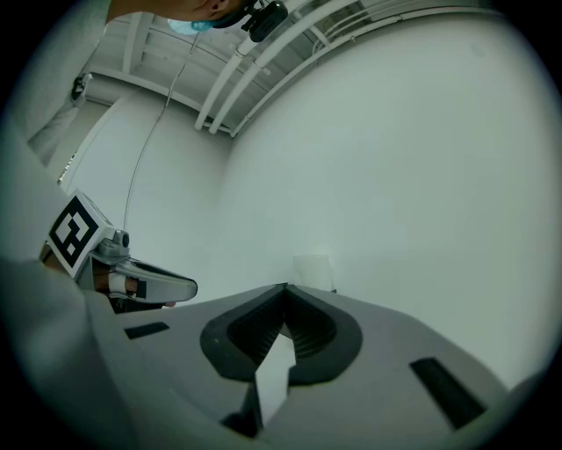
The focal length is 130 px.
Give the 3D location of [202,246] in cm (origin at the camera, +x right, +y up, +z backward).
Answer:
(-76.6, -22.5, -115.0)

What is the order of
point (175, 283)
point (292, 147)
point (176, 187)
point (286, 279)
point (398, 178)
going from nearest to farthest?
point (175, 283), point (398, 178), point (286, 279), point (292, 147), point (176, 187)

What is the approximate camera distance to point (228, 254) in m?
0.816

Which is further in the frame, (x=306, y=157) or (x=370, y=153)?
(x=306, y=157)

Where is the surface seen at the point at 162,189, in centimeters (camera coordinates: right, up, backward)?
(-110.5, 31.1, -96.4)

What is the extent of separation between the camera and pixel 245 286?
60.7cm

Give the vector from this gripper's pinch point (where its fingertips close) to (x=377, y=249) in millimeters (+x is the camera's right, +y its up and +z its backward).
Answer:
(226, -8, -161)

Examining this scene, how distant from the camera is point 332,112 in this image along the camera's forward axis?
460mm

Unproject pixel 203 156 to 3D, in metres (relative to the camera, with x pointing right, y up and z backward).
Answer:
(-0.902, 0.753, -1.292)

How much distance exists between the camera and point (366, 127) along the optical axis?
33.2 cm

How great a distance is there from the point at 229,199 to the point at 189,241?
558 millimetres

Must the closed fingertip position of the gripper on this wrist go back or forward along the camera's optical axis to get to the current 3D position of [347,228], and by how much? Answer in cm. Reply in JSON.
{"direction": "forward", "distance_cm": 22.9}

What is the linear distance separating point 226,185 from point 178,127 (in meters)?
0.988

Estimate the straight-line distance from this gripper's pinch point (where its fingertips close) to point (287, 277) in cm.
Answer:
36.2

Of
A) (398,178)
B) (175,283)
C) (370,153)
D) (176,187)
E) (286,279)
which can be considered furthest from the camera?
(176,187)

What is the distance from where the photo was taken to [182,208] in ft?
3.530

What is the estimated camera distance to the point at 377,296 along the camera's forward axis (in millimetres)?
240

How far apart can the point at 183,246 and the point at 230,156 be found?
1117mm

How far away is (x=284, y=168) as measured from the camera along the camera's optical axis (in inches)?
24.13

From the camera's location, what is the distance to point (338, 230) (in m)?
0.354

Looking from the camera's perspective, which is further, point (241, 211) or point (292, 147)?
point (241, 211)

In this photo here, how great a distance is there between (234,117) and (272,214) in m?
1.733

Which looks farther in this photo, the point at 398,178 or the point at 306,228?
the point at 306,228

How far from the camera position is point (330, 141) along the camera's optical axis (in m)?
0.438

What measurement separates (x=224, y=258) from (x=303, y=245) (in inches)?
25.69

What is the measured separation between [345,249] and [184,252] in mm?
1274

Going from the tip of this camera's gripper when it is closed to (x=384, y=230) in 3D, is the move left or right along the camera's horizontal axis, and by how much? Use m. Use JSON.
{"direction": "right", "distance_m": 0.241}
